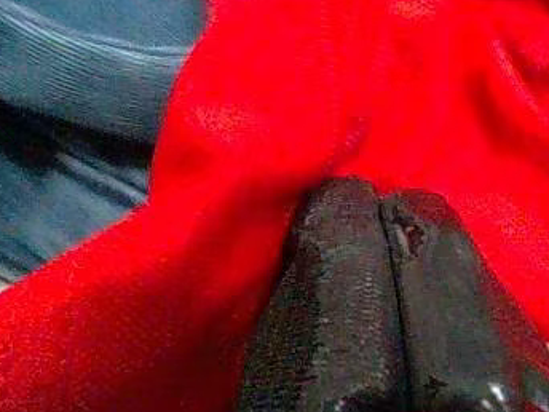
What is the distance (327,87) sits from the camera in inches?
3.61

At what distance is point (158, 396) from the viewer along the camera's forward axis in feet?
0.242

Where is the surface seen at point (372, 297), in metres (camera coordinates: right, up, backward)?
(0.010, -0.009, -0.067)

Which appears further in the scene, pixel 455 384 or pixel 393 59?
pixel 393 59

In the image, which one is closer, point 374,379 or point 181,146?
point 374,379

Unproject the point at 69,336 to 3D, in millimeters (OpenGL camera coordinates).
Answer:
(-20, -13, -67)

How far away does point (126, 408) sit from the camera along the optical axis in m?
0.071

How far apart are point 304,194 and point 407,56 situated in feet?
0.128

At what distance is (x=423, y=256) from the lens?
7.1 centimetres

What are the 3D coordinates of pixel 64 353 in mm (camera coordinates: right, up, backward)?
(-21, -15, -67)

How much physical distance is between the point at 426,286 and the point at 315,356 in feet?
0.050

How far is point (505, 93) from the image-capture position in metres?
0.110

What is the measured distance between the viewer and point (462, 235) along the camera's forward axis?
0.239ft

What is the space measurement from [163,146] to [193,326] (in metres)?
0.027

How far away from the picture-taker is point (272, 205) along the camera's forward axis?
8.1 centimetres

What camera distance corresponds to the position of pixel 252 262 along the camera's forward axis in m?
0.080

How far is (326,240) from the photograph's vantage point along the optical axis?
0.074m

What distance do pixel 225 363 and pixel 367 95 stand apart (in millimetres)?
46

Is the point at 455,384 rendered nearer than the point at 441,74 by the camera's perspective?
Yes
